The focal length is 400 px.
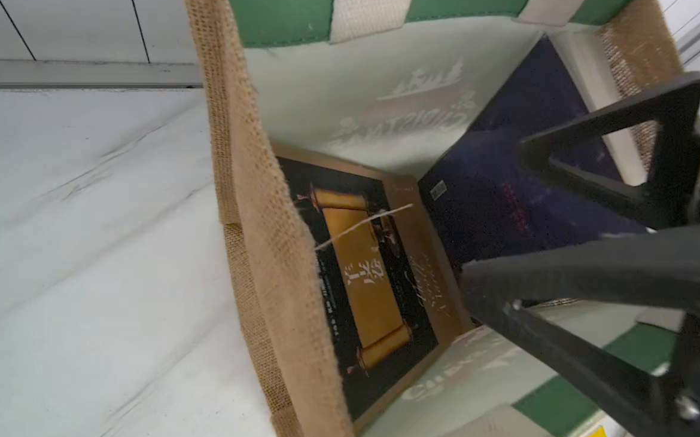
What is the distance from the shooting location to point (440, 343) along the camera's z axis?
305mm

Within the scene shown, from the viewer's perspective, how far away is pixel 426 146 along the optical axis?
331 millimetres

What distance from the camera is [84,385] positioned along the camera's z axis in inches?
11.85

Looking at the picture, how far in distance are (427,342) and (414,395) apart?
0.068 m

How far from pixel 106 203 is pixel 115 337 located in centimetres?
9.5

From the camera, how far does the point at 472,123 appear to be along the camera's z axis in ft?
1.015

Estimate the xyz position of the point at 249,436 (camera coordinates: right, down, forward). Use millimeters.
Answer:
(-70, 150, 309)

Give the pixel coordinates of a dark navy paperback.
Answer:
(509, 174)

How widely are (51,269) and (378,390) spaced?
24.4 centimetres

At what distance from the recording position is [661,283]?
7.4 centimetres

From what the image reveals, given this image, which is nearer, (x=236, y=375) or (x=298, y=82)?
(x=298, y=82)

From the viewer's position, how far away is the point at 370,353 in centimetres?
23.0

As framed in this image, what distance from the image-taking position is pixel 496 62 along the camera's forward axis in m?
0.243

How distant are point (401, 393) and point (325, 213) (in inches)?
4.34

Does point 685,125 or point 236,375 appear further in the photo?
point 236,375

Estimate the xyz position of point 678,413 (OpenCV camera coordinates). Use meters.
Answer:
(0.081, 0.045, 0.084)

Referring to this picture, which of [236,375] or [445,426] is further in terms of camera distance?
[236,375]

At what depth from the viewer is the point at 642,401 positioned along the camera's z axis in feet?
0.300
